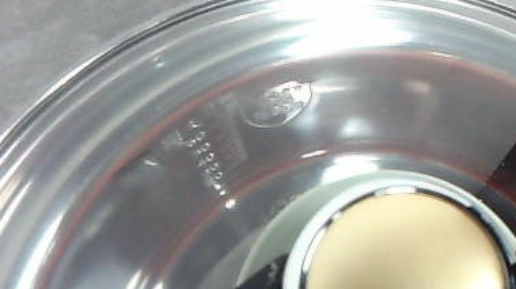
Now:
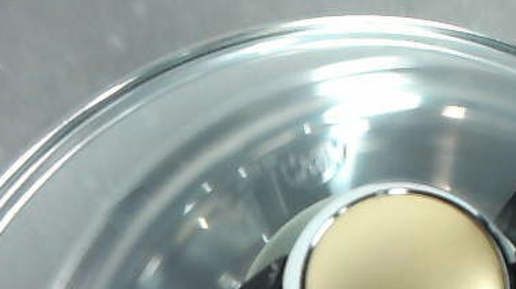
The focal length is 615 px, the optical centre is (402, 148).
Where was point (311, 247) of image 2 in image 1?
moved
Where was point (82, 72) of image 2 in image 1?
out of view
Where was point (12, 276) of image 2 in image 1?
out of view
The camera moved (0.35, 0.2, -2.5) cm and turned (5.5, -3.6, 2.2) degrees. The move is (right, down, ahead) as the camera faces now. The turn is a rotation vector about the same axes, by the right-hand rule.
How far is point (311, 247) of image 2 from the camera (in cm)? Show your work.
In image 1: it moved, so can't triangulate
Estimated depth ≈ 10.9 cm
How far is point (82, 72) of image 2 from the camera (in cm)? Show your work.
In image 1: out of view, so can't triangulate
Estimated depth ≈ 40.5 cm
